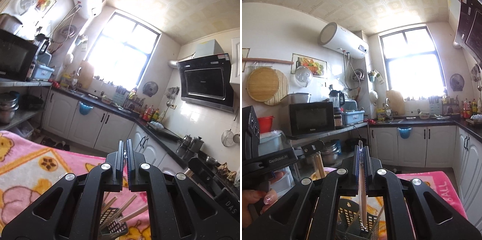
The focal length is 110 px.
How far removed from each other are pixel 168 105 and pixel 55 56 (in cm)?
205.6

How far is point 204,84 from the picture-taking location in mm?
1022

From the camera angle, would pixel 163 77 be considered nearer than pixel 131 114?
No

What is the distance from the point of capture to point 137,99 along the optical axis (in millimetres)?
2014

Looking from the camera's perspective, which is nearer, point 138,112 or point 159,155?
point 159,155

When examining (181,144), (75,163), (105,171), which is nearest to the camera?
(105,171)

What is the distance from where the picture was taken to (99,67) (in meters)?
1.919

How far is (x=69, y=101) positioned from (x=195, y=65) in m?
1.644

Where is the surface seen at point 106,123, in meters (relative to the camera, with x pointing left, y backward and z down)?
(0.185, -1.527, 0.041)

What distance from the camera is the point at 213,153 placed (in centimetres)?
84.8

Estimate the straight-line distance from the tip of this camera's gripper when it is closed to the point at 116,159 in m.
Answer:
0.040

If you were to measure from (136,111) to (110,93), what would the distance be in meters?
0.545

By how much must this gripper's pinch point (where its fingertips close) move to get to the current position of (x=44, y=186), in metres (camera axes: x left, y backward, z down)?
(0.268, -0.150, 0.201)

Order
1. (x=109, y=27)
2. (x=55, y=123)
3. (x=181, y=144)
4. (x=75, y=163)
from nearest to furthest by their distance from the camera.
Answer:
(x=75, y=163) < (x=181, y=144) < (x=55, y=123) < (x=109, y=27)

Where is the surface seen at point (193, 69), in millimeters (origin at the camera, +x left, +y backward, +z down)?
(-919, -1115, -634)

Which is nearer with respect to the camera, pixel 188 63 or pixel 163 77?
pixel 188 63

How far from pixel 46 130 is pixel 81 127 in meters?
0.540

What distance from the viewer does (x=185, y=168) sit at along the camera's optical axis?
0.594 metres

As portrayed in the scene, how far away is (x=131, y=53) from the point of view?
6.470 feet

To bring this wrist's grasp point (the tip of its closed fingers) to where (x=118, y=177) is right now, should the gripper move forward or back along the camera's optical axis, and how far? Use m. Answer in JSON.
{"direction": "back", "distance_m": 0.056}

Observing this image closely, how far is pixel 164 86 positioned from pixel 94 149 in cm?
176.4

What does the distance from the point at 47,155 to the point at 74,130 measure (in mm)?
1076

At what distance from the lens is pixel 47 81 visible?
115.9 centimetres

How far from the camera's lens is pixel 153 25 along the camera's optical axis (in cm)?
177.5

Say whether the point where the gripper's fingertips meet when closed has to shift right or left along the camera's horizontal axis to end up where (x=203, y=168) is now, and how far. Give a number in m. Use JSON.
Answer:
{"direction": "right", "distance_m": 0.105}

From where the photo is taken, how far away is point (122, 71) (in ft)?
6.630

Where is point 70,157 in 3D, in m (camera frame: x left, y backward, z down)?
(0.251, -0.517, 0.190)
